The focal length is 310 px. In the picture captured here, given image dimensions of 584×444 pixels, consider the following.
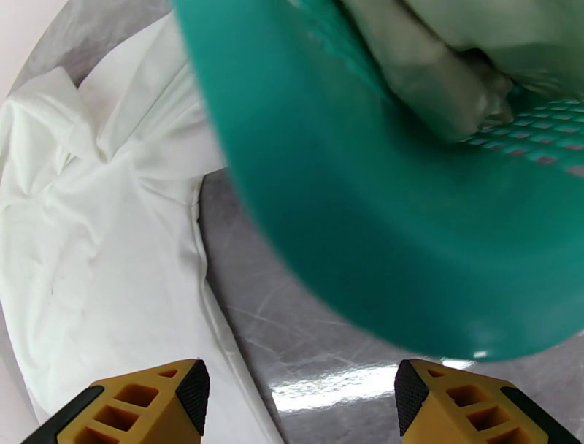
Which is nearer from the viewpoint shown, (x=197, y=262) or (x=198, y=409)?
(x=198, y=409)

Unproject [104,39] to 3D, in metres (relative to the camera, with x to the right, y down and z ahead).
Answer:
(-0.156, -0.146, 0.168)

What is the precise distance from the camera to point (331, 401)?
0.478ft

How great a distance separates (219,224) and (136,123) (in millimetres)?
87

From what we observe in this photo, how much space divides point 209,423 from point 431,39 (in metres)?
0.24

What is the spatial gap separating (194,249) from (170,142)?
6.1cm

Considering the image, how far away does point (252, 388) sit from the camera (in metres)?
0.16

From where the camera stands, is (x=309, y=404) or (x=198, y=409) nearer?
(x=198, y=409)

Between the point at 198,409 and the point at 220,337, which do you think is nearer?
the point at 198,409

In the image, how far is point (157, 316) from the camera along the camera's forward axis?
0.562 ft

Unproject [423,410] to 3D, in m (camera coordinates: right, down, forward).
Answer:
(0.033, 0.051, 0.066)

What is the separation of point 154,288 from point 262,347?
0.07 meters

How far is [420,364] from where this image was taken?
3.18 inches

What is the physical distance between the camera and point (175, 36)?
0.15 metres

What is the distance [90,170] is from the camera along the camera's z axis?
17.8cm

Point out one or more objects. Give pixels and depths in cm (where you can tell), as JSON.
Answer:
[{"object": "shirt", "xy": [95, 220], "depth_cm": 18.0}, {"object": "basket", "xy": [365, 220]}]

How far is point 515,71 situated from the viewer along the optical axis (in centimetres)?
6.9

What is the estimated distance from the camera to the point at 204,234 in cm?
15.5
